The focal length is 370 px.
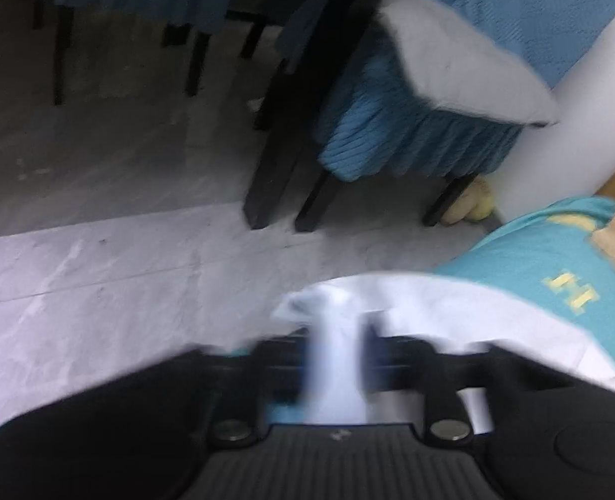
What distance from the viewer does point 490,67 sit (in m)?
0.491

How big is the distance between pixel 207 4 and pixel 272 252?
1.724 feet

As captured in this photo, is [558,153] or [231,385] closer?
[231,385]

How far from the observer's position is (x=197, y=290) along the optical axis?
58.1 centimetres

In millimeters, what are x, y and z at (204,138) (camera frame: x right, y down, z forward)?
(-235, -246, 792)

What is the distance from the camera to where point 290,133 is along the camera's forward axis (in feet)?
1.818

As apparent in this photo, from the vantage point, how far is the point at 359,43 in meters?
0.441

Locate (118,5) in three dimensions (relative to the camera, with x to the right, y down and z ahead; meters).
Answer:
(-0.372, -0.450, 0.526)

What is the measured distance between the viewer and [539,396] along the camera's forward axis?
0.059 m

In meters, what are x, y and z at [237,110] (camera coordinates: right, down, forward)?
(-0.184, -0.353, 0.899)

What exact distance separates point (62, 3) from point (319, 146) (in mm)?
564

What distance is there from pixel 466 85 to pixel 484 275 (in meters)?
0.343

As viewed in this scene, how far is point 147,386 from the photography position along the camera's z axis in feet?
0.230

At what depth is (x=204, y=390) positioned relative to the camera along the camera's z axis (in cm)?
7.3

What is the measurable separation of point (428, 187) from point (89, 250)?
33.78 inches

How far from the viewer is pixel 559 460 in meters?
0.042

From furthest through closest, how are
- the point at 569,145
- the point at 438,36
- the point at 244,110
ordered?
the point at 244,110 → the point at 569,145 → the point at 438,36

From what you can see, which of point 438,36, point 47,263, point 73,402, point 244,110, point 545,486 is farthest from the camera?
point 244,110

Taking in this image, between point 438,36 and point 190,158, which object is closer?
point 438,36

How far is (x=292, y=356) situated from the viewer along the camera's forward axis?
0.094 metres

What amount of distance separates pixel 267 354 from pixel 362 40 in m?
0.465

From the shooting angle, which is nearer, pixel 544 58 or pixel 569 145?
pixel 544 58

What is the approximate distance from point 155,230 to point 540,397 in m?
0.639
